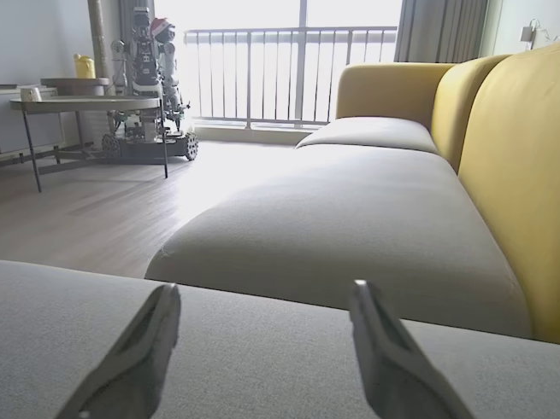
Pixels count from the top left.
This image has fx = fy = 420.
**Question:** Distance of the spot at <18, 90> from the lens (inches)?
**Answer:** Its depth is about 92.6 in.

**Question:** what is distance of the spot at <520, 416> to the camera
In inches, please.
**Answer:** Looks like 11.2 in.

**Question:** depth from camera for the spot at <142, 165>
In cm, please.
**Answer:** About 284.2 cm.

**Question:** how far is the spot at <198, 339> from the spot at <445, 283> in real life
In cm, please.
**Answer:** Roughly 35.3 cm in a straight line.

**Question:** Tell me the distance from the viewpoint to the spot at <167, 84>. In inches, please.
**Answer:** 112.6 in, roughly.

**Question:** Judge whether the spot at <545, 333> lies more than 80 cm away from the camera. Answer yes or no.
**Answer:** No.

